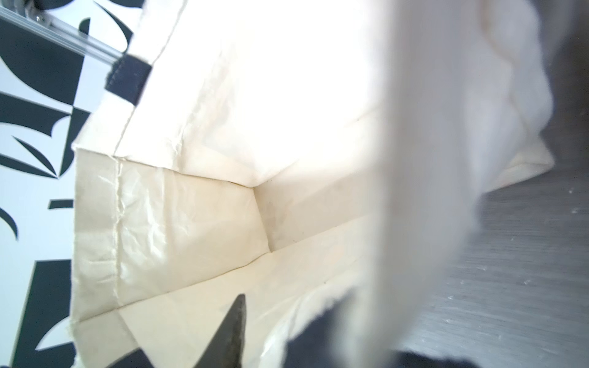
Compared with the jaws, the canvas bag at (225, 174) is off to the left.
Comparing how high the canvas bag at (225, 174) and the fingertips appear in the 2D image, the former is higher.
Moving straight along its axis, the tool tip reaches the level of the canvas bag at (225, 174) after 21.9 cm.
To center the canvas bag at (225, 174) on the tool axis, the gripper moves 8.9 cm to the left and 3.5 cm down.
